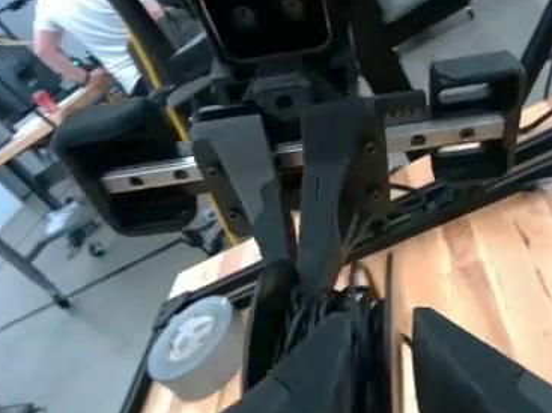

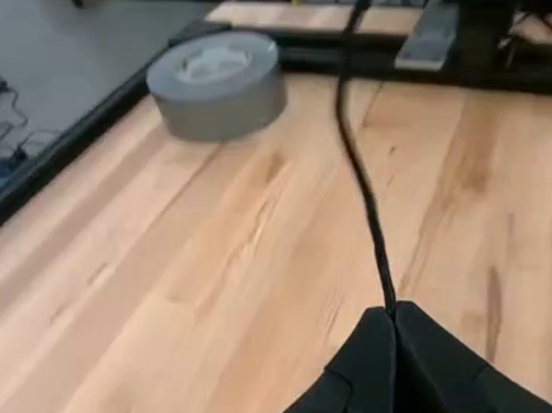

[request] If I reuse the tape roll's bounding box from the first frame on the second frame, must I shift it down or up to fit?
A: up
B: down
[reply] A: up
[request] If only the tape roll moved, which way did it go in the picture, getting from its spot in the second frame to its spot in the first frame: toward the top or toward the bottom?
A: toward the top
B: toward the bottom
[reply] B: toward the bottom
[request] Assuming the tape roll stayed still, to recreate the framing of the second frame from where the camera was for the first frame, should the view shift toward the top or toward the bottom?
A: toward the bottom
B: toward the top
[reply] A: toward the bottom
